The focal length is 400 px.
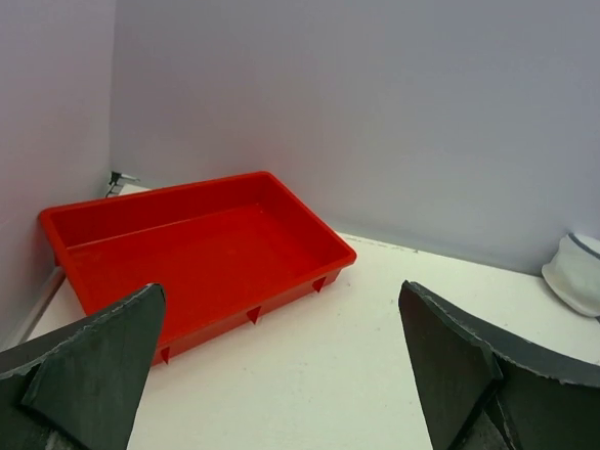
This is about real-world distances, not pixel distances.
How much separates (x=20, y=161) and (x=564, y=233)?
111.2cm

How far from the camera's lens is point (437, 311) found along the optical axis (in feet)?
0.364

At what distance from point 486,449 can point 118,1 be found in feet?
2.636

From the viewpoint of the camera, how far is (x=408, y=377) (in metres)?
0.638

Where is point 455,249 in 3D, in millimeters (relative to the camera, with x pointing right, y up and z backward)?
(390, -61, -993)

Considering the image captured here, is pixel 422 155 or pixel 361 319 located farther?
pixel 422 155

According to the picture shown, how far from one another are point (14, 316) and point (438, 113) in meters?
0.786

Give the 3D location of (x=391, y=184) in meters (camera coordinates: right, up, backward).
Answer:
(0.203, 0.090, -0.881)

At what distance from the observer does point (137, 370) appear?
12.3 centimetres

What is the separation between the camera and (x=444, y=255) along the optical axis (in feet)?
3.285

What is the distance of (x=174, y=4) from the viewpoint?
672 mm

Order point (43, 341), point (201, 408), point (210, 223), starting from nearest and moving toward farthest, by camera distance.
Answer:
point (43, 341)
point (201, 408)
point (210, 223)

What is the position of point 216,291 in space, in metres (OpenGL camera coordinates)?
(-0.138, -0.111, -0.664)

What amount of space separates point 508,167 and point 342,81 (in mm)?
416

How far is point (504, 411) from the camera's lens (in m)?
0.075

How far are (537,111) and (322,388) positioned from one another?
672 millimetres

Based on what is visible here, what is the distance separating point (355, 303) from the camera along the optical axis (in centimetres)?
73.9

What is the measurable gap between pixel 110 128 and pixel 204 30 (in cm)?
28.1

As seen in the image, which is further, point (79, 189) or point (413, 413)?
point (79, 189)

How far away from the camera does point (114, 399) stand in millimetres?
108

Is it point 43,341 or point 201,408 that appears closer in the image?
point 43,341

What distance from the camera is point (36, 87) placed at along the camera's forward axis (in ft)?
1.642

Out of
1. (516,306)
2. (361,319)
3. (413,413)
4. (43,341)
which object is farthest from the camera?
(516,306)
